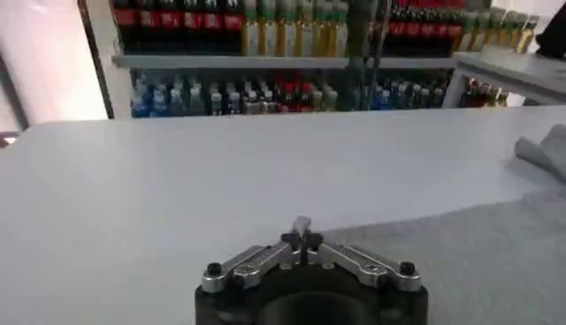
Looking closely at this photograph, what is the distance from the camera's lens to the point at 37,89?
1550mm

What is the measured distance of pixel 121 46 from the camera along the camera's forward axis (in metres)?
1.024

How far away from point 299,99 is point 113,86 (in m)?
0.702

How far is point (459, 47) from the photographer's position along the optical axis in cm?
133.2

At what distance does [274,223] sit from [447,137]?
320 millimetres

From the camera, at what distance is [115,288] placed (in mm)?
189

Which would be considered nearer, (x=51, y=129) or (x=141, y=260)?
(x=141, y=260)

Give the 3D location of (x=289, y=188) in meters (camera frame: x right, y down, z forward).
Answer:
(0.006, 0.023, 0.296)

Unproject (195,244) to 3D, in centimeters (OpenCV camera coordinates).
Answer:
(-6.9, 6.1, 22.6)

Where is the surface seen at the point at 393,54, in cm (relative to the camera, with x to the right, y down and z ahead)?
(48.5, -49.3, 127.9)

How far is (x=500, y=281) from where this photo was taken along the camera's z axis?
0.213 metres

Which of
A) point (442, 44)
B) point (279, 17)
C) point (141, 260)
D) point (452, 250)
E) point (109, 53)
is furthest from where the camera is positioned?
point (442, 44)

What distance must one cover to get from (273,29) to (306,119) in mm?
790

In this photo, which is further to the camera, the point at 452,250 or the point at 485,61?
the point at 485,61

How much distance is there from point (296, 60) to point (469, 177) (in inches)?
36.49

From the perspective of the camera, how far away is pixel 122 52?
1.015 m

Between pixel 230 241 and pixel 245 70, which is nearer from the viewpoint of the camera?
pixel 230 241

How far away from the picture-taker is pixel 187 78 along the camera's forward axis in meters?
1.265

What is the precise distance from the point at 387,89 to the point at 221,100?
78.7 centimetres

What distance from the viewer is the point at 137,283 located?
19.3 centimetres

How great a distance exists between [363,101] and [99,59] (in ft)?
3.137

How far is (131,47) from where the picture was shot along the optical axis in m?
1.026

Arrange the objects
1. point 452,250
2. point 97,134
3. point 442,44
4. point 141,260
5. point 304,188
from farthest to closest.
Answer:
point 442,44 → point 97,134 → point 304,188 → point 452,250 → point 141,260
